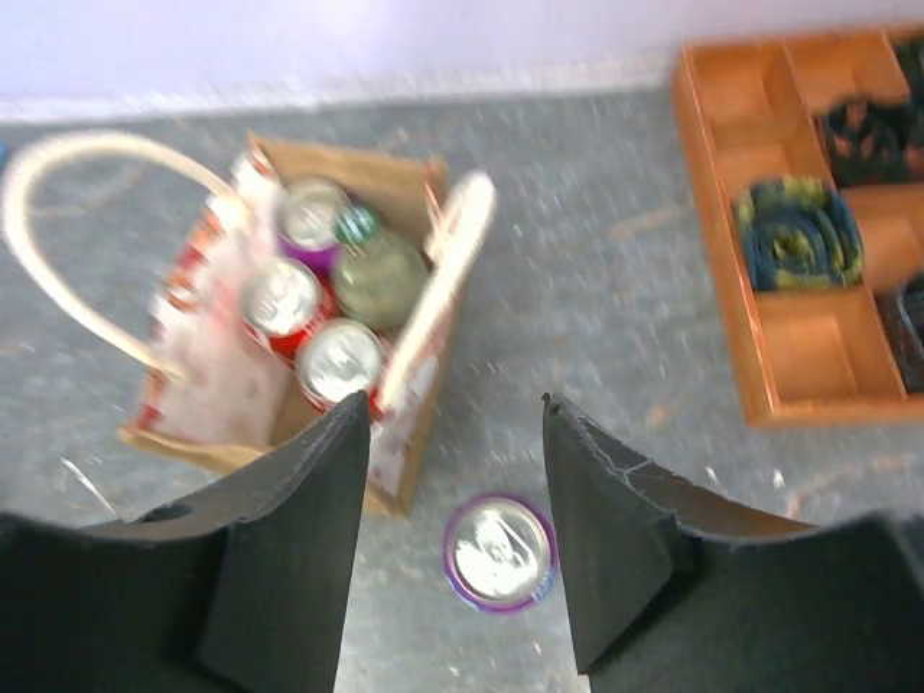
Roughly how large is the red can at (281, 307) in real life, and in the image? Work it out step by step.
Real size ≈ 5.8 cm
Opposite edges: (254, 338), (313, 273)
Size in the image = sqrt((313 - 254)^2 + (338 - 273)^2) = 88 px
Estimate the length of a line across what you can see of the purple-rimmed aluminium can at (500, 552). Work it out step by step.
Real size ≈ 6.1 cm
Opposite edges: (500, 494), (500, 612)
Size in the image = 612 - 494 = 118 px
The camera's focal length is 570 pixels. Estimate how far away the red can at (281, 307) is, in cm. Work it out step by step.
Depth = focal length * real size / size in the image = 570 * 5.8 / 88 = 37.6 cm
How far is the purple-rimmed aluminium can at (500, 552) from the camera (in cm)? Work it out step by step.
Depth = focal length * real size / size in the image = 570 * 6.1 / 118 = 29.5 cm
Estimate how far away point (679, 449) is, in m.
0.425
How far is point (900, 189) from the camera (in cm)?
43.8
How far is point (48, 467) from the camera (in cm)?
46.6
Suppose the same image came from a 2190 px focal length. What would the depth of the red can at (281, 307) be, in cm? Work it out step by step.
Depth = focal length * real size / size in the image = 2190 * 5.8 / 88 = 144.3 cm
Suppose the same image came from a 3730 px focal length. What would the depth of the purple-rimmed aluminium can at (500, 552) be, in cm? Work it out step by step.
Depth = focal length * real size / size in the image = 3730 * 6.1 / 118 = 192.8 cm
